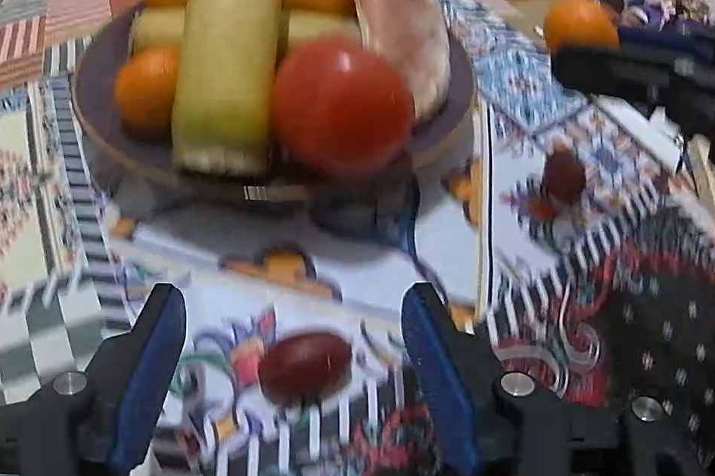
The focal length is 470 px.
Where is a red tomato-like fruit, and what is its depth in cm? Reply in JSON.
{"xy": [340, 108], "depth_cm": 13.9}
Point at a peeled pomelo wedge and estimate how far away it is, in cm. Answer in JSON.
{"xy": [397, 20], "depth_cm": 19.3}
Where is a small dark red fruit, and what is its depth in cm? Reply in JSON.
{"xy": [305, 366], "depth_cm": 12.5}
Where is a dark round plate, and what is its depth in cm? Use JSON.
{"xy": [455, 110], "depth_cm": 19.5}
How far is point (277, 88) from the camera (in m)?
0.15
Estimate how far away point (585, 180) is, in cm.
18.8
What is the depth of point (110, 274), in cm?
15.9
